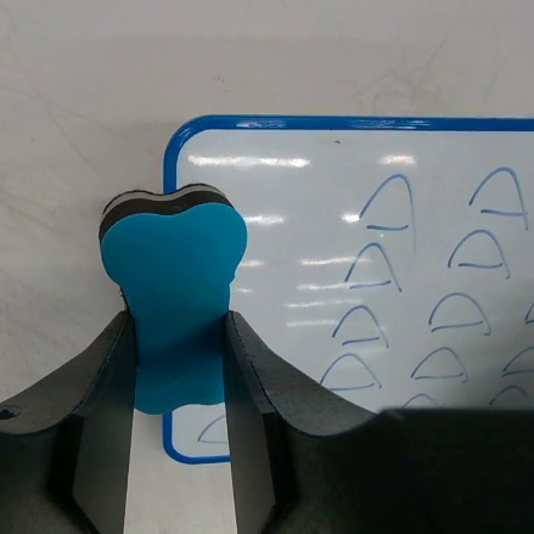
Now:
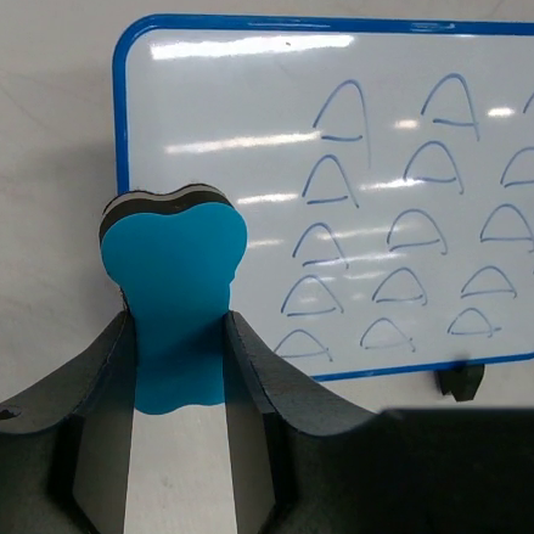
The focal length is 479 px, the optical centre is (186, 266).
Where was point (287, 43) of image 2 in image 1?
[337, 141]
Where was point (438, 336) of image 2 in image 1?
hidden
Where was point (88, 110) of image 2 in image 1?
[137, 155]
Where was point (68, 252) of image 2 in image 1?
[100, 292]
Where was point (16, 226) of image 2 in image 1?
[53, 261]
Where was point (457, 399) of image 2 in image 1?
hidden
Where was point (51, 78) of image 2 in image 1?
[106, 121]
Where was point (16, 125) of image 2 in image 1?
[67, 163]
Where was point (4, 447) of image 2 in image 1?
on the gripper
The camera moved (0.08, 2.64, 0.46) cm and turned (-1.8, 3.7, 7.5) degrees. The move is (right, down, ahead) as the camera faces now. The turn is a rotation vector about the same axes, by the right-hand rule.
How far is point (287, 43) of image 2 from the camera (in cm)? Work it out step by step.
Match in image 1: (337, 141)
Lens distortion: small
Corrected for the turn = (337, 141) rotated by (1.8, -3.7, -7.5) degrees = (287, 111)
Shift in y = 111 - 43 = 68 px
Pixels from centre = 111 - 266 = -155 px
Depth = (focal length × move down - pixels from centre × move ahead) / shift = (479 × 2.64 - (-155) × 0.46) / 68 = (1264.56 - (-71.3)) / 68 = 1335.86 / 68 = 19.6 cm
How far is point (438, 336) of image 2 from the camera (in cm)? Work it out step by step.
Match in image 1: hidden, so can't triangulate
Depth ≈ 30.6 cm
